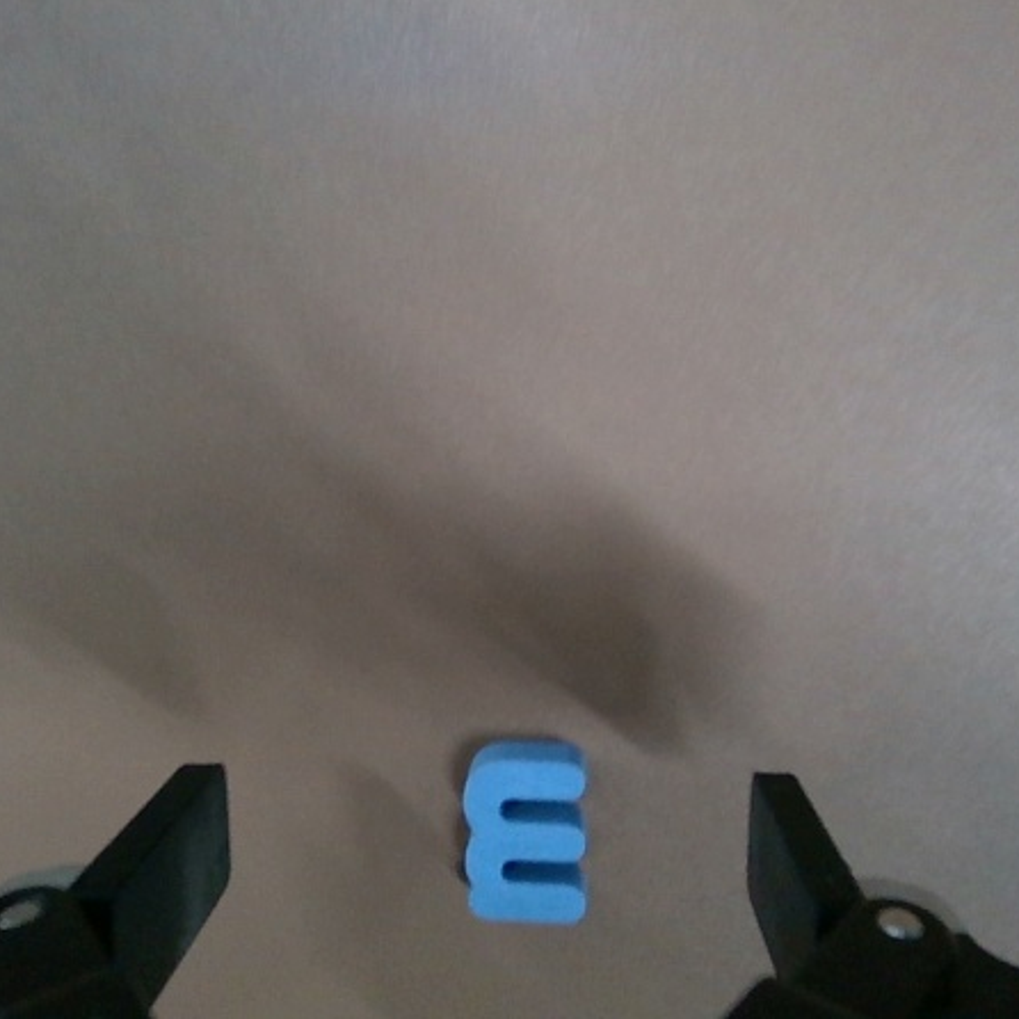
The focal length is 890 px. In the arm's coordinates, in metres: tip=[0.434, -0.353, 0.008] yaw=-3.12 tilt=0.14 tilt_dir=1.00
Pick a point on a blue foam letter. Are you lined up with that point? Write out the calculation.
Blue foam letter: at (526, 784)
Spot straight below the gripper: (496, 793)
Error right in the picture ≈ 0.006 m
Error up in the picture ≈ 0.002 m
Picture right, in the arm's axes = (cos(yaw), sin(yaw)) = (cos(-3.12), sin(-3.12)) = (-1.000, -0.022)
Picture up, in the arm's axes = (-sin(yaw), cos(yaw)) = (0.022, -1.000)
Move = error right · picture right + error up · picture up = 0.006 · (-1.000, -0.022) + 0.002 · (0.022, -1.000) = (-0.006, -0.002) m
Target = tip + move = (0.434, -0.353) + (-0.006, -0.002) = (0.428, -0.355) m
Distance to move = √((-0.006)² + (-0.002)²) = 0.006 m
Lined up (within 0.02 m)? 0.006 < 0.02, so yes
